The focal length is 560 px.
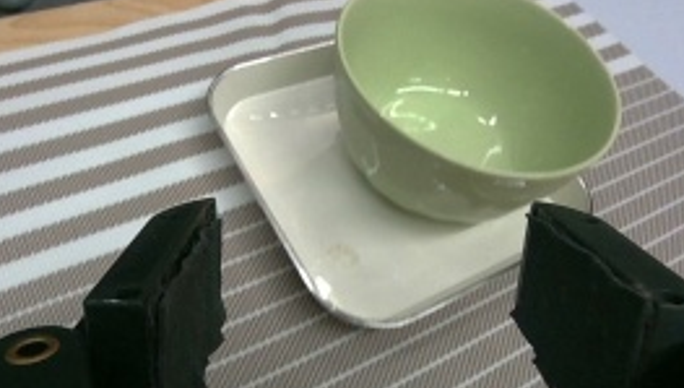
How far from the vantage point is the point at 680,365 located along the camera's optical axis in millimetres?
72

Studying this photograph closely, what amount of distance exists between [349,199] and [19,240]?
0.139 metres

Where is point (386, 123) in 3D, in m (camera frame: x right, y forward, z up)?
(0.016, 0.205, 0.025)

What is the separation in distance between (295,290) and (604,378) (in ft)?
0.529

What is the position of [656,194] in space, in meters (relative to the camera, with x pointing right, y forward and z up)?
(0.167, 0.306, 0.000)

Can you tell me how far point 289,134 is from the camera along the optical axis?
278 millimetres

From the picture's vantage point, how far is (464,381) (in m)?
0.220

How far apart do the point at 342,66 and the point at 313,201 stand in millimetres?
66

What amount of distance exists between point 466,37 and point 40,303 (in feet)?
0.727

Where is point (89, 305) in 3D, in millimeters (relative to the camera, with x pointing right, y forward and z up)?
(-31, 68, -14)

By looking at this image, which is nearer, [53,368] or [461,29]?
[53,368]

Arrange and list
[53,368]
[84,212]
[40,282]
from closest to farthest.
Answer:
[53,368], [40,282], [84,212]

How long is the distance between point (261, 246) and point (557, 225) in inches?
6.40

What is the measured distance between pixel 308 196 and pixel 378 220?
0.034m

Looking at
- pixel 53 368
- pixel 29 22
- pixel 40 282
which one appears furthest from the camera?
pixel 29 22

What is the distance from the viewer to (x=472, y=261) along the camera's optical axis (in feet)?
0.836

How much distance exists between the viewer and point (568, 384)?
87mm

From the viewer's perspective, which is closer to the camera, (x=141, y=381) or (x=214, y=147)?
(x=141, y=381)

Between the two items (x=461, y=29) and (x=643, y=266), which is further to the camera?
(x=461, y=29)

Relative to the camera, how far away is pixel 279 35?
0.323m

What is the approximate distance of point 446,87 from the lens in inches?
11.52

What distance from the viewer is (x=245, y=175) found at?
0.806 feet

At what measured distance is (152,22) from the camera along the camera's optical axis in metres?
0.324
